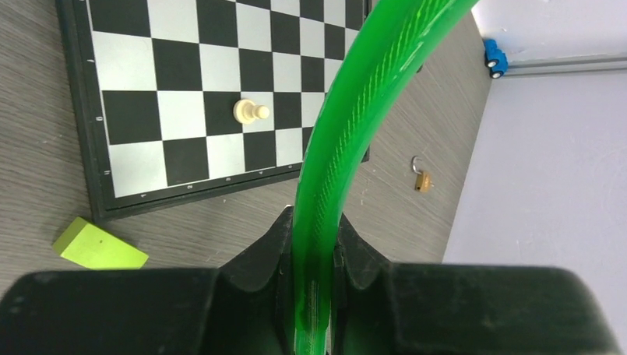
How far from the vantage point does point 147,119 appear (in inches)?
9.36

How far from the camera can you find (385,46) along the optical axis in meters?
0.055

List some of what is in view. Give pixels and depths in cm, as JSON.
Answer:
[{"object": "white pawn", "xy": [251, 111], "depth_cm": 28.4}]

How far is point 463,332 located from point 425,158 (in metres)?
0.616

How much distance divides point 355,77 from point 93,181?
219mm

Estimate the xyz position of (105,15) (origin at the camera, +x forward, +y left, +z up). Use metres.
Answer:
(0.210, 0.130, 0.101)

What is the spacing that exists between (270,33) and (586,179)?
0.708 m

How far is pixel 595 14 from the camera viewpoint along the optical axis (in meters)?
0.621

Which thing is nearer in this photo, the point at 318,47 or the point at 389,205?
the point at 318,47

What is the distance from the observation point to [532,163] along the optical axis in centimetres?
73.6

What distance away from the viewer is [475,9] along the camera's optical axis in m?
0.700

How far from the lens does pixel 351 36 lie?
1.263 feet

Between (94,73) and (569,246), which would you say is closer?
(94,73)

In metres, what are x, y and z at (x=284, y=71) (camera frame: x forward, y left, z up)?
(0.321, 0.027, 0.101)

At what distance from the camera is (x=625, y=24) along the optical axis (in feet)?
2.039

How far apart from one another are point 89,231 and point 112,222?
0.031 metres

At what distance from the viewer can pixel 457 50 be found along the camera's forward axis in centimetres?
65.5
